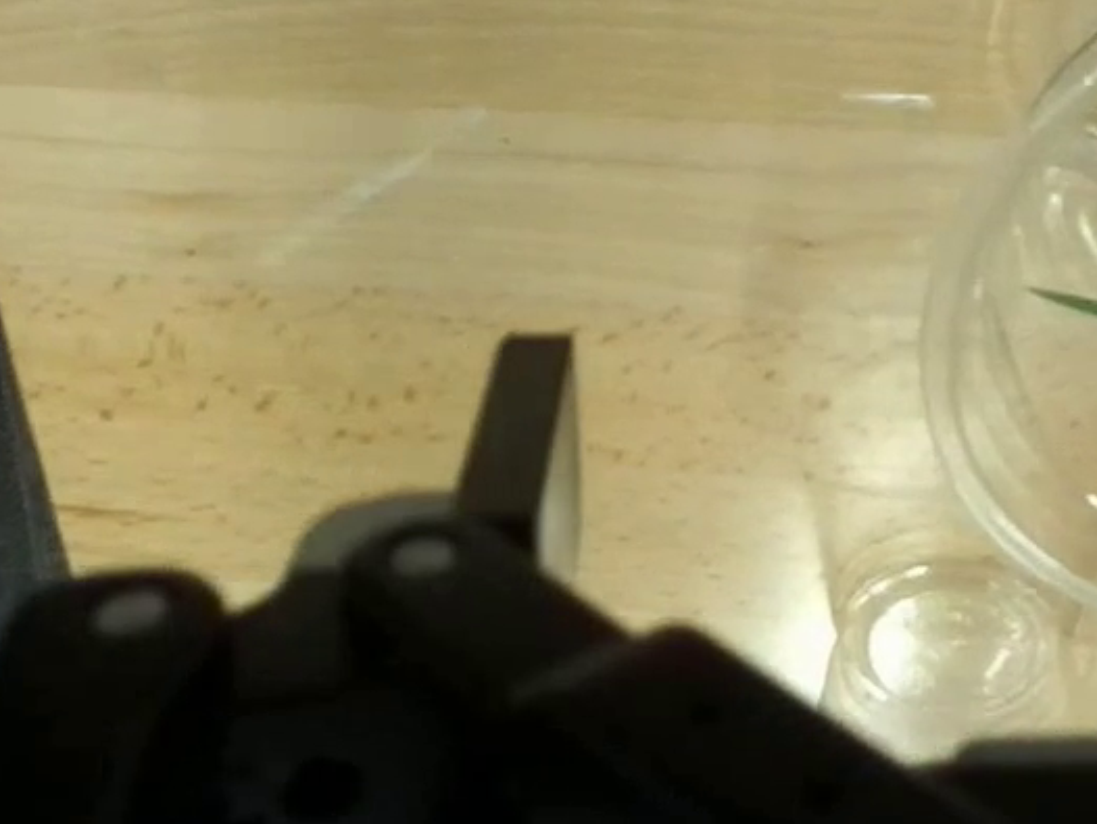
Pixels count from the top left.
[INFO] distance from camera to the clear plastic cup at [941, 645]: 14.3 inches.
